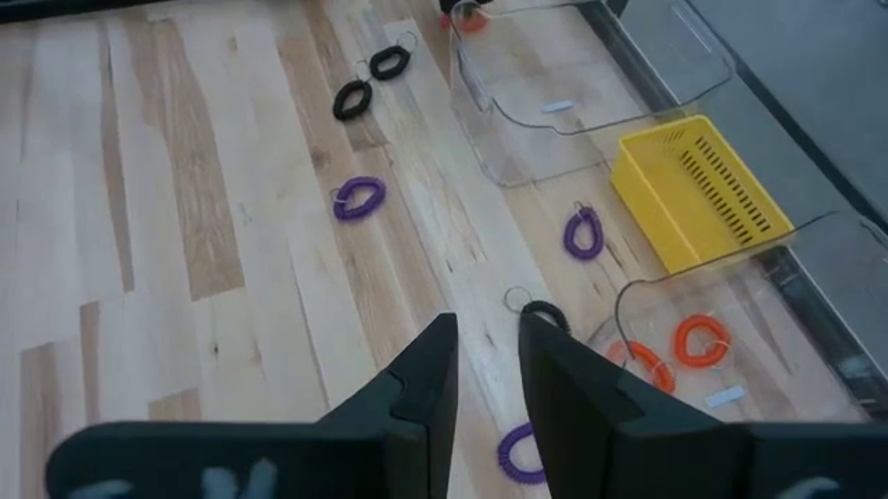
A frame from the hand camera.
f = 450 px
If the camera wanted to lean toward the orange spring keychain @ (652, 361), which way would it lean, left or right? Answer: Right
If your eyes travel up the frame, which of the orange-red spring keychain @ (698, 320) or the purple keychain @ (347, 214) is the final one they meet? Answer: The purple keychain
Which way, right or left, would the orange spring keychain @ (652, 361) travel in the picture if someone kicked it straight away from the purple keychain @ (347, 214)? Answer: Right
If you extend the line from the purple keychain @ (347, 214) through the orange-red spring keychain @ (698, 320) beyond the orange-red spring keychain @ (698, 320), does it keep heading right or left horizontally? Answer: Right
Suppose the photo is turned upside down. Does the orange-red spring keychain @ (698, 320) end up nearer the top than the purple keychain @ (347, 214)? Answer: Yes
